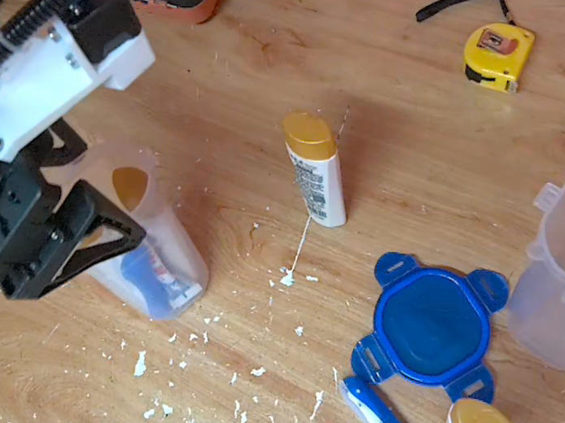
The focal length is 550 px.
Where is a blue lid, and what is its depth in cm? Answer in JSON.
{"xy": [426, 342], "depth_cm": 41.5}
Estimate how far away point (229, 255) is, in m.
0.485
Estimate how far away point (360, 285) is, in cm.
45.0
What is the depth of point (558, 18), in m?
0.520
